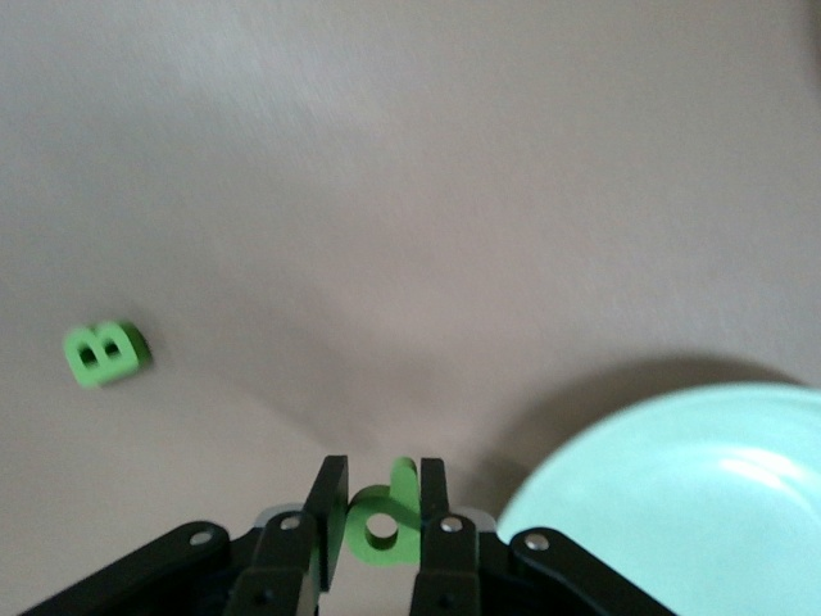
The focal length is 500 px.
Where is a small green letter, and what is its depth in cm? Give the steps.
Location: (104, 352)
Edges: (97, 324), (115, 379)
Size in pixels = sqrt((115 - 97)^2 + (379 - 324)^2) = 58 px
Actual size: about 2.4 cm
Distance from the camera = focal length * actual size / size in pixels = 500 * 2.4 / 58 = 20.7 cm
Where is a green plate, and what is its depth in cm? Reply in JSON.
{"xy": [690, 490], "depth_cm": 20.5}
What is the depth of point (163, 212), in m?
0.211
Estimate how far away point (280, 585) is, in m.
0.092
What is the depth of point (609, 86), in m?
0.190
